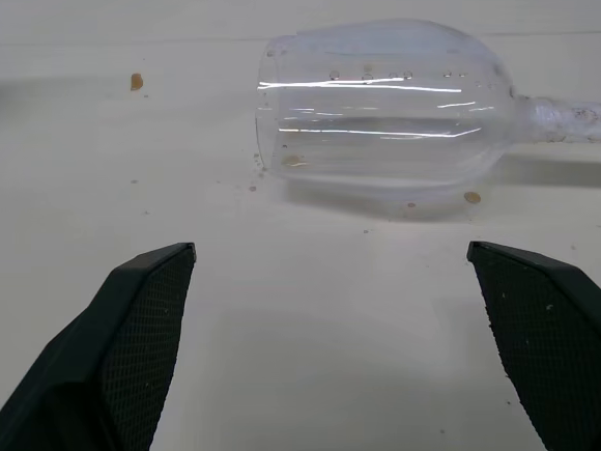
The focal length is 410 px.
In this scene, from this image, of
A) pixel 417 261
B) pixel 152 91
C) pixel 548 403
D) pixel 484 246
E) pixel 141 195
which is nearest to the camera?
pixel 548 403

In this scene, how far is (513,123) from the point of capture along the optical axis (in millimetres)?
153

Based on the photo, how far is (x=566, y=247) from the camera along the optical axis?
16.2 cm

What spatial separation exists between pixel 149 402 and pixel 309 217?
0.124 metres

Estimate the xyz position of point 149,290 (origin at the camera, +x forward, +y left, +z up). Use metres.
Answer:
(0.075, 0.028, -0.012)

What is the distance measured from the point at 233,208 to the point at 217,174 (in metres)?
0.027

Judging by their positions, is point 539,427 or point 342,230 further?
point 342,230

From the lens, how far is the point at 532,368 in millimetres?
80

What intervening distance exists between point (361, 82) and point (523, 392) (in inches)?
4.89

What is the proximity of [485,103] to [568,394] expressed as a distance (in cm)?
11.2

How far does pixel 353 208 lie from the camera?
18.6 centimetres

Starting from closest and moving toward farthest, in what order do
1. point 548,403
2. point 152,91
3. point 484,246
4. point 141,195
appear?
point 548,403 < point 484,246 < point 141,195 < point 152,91

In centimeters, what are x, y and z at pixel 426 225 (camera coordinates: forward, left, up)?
(17.6, -5.4, 0.0)

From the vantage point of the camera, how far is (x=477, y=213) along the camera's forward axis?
176 millimetres

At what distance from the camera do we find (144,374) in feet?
0.231

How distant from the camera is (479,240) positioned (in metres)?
0.169

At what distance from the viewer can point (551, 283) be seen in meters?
0.075

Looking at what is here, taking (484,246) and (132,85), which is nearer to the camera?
(484,246)

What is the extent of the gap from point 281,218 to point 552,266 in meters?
0.125

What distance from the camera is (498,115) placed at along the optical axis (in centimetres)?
15.1

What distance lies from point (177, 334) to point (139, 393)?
0.071 ft

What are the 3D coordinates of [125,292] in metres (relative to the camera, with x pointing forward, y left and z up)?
(0.069, 0.030, -0.012)

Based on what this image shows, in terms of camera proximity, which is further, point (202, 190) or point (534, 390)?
point (202, 190)
